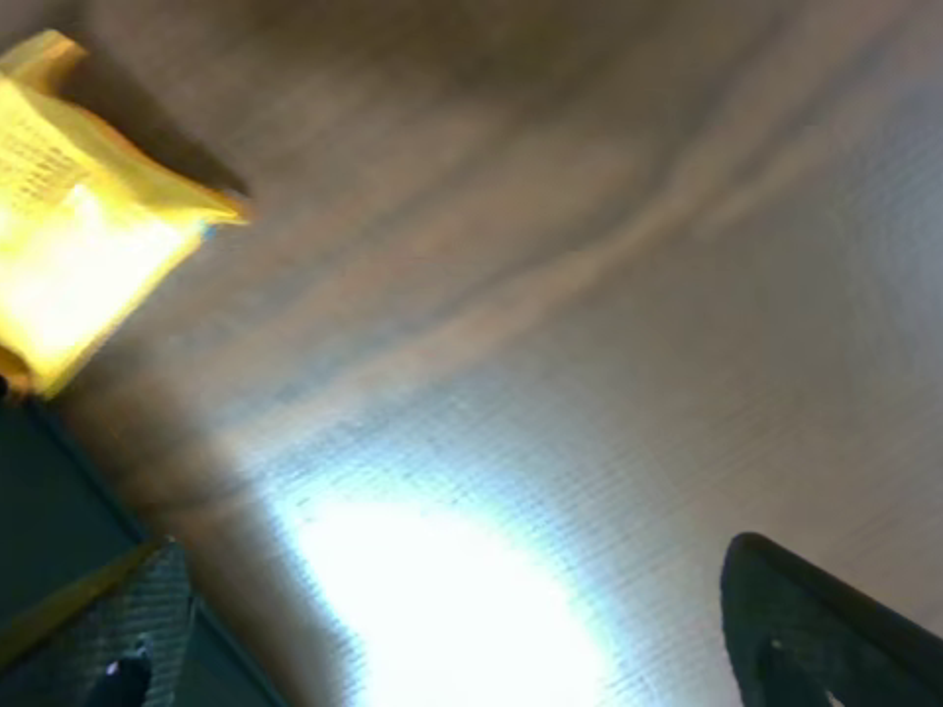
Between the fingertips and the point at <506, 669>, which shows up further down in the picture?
the point at <506, 669>

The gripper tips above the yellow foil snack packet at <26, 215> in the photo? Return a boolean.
false

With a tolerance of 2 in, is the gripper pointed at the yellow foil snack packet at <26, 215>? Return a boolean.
false

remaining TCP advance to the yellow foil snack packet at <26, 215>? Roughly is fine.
roughly 3 in

